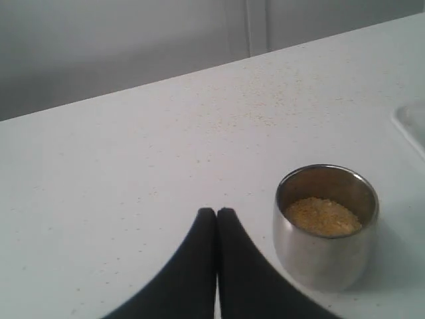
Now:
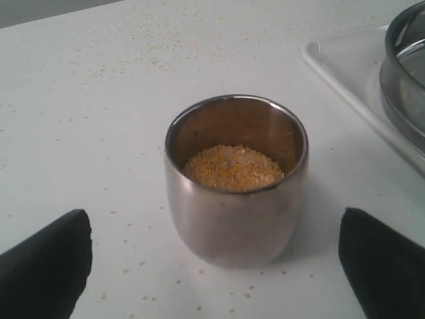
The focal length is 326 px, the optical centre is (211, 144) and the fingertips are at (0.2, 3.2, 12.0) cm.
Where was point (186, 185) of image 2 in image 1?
[288, 226]
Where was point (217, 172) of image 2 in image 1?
[309, 218]
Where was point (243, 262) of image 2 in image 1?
[324, 286]
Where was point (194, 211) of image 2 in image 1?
[292, 244]
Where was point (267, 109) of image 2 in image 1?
[351, 178]
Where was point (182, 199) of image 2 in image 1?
[284, 235]
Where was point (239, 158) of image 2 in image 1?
[326, 209]
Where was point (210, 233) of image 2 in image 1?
[302, 261]
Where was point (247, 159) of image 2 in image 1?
[332, 210]
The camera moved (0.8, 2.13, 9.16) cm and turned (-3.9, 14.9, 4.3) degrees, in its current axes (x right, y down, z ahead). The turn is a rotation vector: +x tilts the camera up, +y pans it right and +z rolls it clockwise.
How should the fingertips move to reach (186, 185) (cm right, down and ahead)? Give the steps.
In image 1: (288, 226)
Lens distortion: small
Without the rotation = (288, 226) rotated by (3.9, -14.9, -4.3) degrees = (206, 198)
Disparity in x = 206 - 186 = 20 px
Pixels from centre = 206 - 211 = -5 px
Depth = (focal length · move right - pixels from centre · move ahead) / disparity = (326 · 0.8 - (-5) · 9.16) / 20 = (260.8 - (-45.8)) / 20 = 306.6 / 20 = 15.3 cm
Right of the camera = (x - centre x) · depth / focal length = (186 - 211) · 15.3 / 326 = -1.2 cm
Down from the camera = (y - centre y) · depth / focal length = (185 - 144) · 15.3 / 326 = 1.9 cm
Offset = (right, down, depth) - fingertips = (-1.2, 1.9, 15.3) - (0.2, 3.2, 12.0) = (-1.4, -1.3, 3.3) cm
Between the fingers? no
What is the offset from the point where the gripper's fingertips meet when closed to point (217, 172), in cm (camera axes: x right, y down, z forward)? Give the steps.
In image 1: (309, 218)
Lens distortion: small
Without the rotation = (309, 218) rotated by (3.9, -14.9, -4.3) degrees = (225, 188)
Disparity in y = 188 - 172 = 16 px
Pixels from centre = 188 - 144 = 44 px
Depth = (focal length · move down - pixels from centre · move ahead) / disparity = (326 · 2.13 - 44 · 9.16) / 16 = (694.38 - 403.04) / 16 = 291.34 / 16 = 18.2 cm
Right of the camera = (x - centre x) · depth / focal length = (217 - 211) · 18.2 / 326 = 0.3 cm
Down from the camera = (y - centre y) · depth / focal length = (172 - 144) · 18.2 / 326 = 1.6 cm
Offset = (right, down, depth) - fingertips = (0.3, 1.6, 18.2) - (0.2, 3.2, 12.0) = (0.1, -1.6, 6.2) cm
Between the fingers? no
